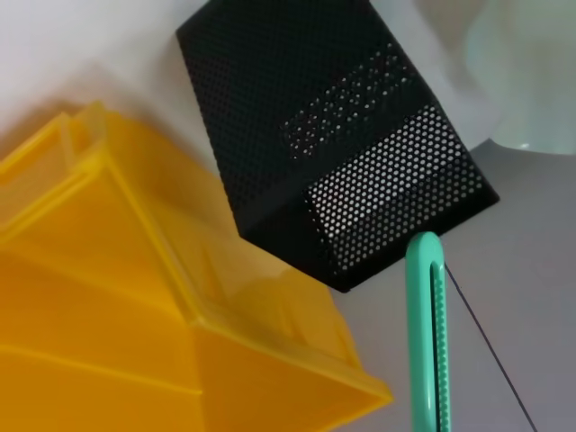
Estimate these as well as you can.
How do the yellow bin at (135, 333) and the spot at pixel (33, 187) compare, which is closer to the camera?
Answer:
Of the spot at pixel (33, 187) and the yellow bin at (135, 333), the one nearer the lens is the spot at pixel (33, 187).
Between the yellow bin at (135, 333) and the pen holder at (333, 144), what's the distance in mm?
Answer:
The segment joining the yellow bin at (135, 333) and the pen holder at (333, 144) has a length of 239mm.
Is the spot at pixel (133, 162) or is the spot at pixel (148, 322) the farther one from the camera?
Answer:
Between the spot at pixel (133, 162) and the spot at pixel (148, 322), the greater distance from the camera belongs to the spot at pixel (148, 322).
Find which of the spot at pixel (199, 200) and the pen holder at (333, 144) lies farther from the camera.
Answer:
When the spot at pixel (199, 200) and the pen holder at (333, 144) are compared by camera distance, the farther is the spot at pixel (199, 200).
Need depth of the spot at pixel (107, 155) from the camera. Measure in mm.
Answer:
Looking through the camera, the spot at pixel (107, 155) is about 189mm away.
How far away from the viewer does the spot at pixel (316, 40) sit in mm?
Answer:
The photo places the spot at pixel (316, 40) at a depth of 179mm.
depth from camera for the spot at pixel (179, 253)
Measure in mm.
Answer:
The camera is separated from the spot at pixel (179, 253) by 200mm.
